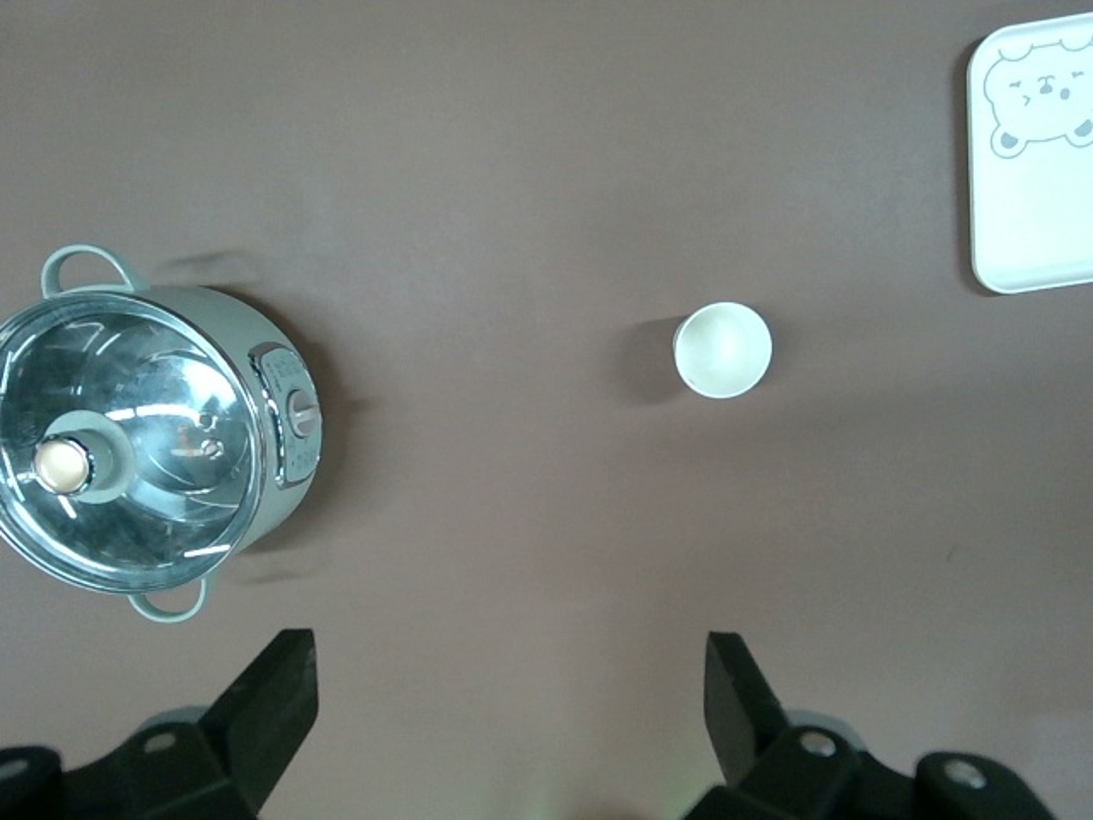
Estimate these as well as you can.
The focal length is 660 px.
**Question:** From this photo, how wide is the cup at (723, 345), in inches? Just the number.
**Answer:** 3.0

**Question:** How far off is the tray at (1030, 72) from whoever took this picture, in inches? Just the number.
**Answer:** 22.1

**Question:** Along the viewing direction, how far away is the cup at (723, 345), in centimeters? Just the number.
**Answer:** 56.5

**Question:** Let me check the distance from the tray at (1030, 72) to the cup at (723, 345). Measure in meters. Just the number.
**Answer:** 0.352

